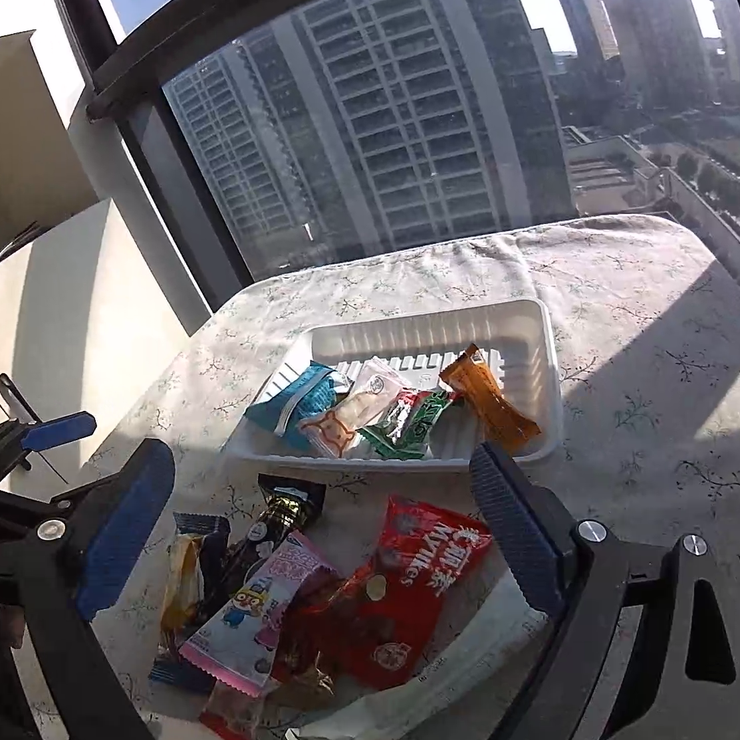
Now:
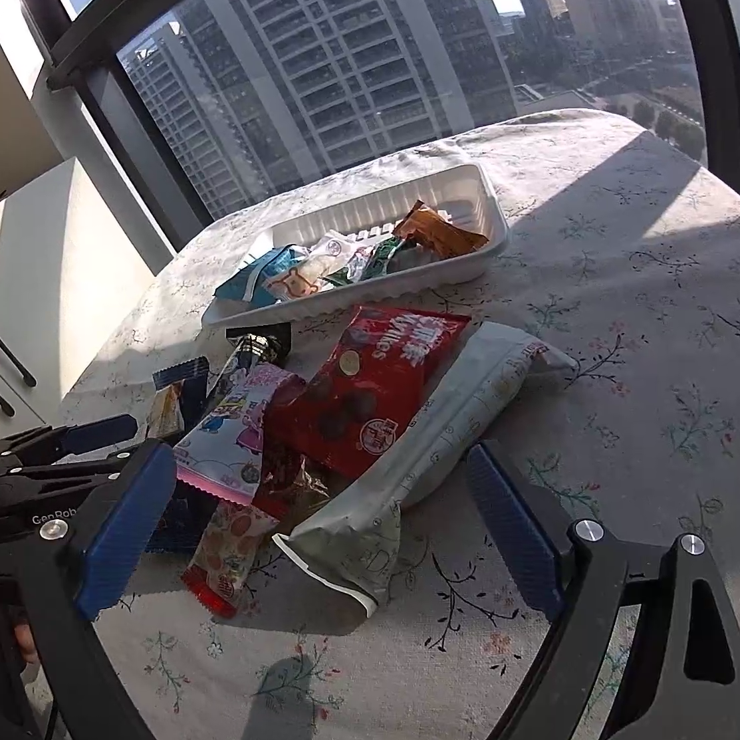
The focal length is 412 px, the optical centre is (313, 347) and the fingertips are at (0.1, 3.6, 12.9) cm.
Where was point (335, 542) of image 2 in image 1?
out of view
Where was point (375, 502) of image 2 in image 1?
[375, 734]
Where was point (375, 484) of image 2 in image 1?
[379, 720]
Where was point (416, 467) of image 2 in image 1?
[416, 717]
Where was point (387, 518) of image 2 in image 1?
out of view
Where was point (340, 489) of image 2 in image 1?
[349, 697]
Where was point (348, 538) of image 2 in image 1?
out of view
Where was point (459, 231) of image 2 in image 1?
[510, 412]
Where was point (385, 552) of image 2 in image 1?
out of view
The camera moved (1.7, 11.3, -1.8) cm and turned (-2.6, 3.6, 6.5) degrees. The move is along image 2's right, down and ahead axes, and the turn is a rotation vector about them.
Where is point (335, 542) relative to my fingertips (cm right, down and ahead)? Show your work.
Match in image 1: out of view, so can't triangulate
Estimated depth ≈ 16.1 cm
Right of the camera ≈ 0.9 cm
Down from the camera ≈ 8.3 cm
Offset = (right, down, depth) - fingertips = (0.9, 8.3, 16.1) - (0.1, 3.6, 12.9) = (0.8, 4.7, 3.2) cm
Between the fingers? no
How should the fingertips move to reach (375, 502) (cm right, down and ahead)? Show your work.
Match in image 1: (375, 734)
Lens distortion: too large to triangulate
Estimated depth ≈ 15.9 cm
Right of the camera ≈ 2.5 cm
Down from the camera ≈ 6.3 cm
Offset = (right, down, depth) - fingertips = (2.5, 6.3, 15.9) - (0.1, 3.6, 12.9) = (2.4, 2.7, 3.0) cm
Between the fingers? no
